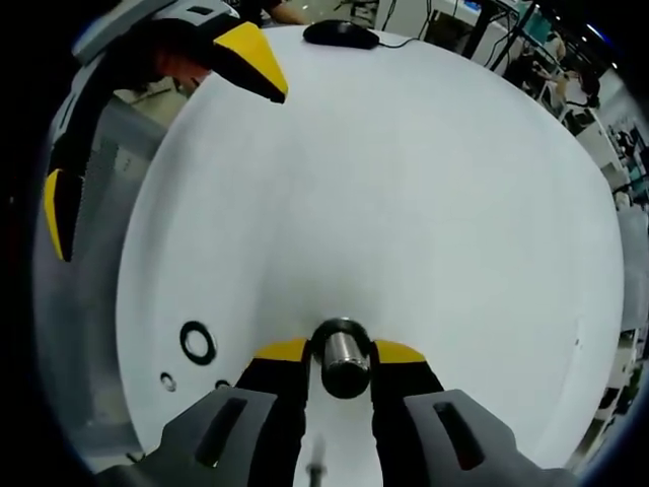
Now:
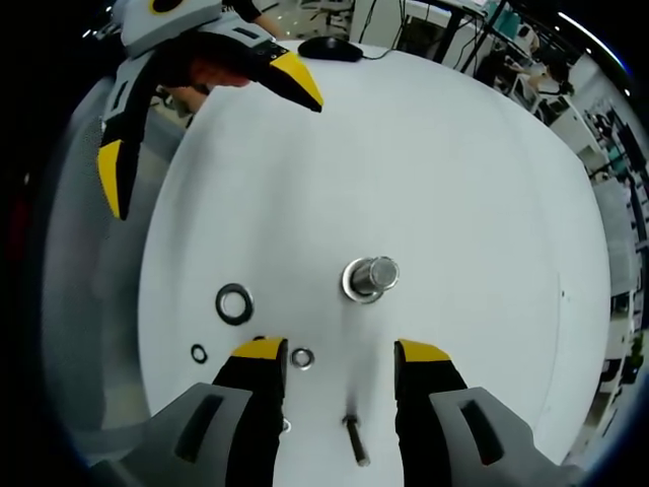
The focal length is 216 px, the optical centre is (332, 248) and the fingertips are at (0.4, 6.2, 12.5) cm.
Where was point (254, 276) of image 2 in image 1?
[222, 303]
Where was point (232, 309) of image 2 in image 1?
[195, 348]
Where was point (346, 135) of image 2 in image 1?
[346, 138]
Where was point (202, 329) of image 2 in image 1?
[170, 360]
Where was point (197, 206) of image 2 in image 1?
[166, 223]
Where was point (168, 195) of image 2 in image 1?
[144, 204]
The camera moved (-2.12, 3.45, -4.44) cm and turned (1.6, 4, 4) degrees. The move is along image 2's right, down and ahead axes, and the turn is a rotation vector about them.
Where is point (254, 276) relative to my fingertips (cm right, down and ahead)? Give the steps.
In image 1: (222, 303)
Lens distortion: too large to triangulate
Estimated depth ≈ 17.0 cm
Right of the camera ≈ -6.5 cm
Down from the camera ≈ 2.3 cm
Offset = (right, down, depth) - fingertips = (-6.5, 2.3, 17.0) - (0.4, 6.2, 12.5) = (-6.9, -3.9, 4.5) cm
Between the fingers? no
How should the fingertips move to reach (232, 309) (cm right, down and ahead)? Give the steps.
In image 1: (195, 348)
Lens distortion: too large to triangulate
Estimated depth ≈ 16.2 cm
Right of the camera ≈ -8.4 cm
Down from the camera ≈ 5.1 cm
Offset = (right, down, depth) - fingertips = (-8.4, 5.1, 16.2) - (0.4, 6.2, 12.5) = (-8.8, -1.1, 3.7) cm
Between the fingers? no
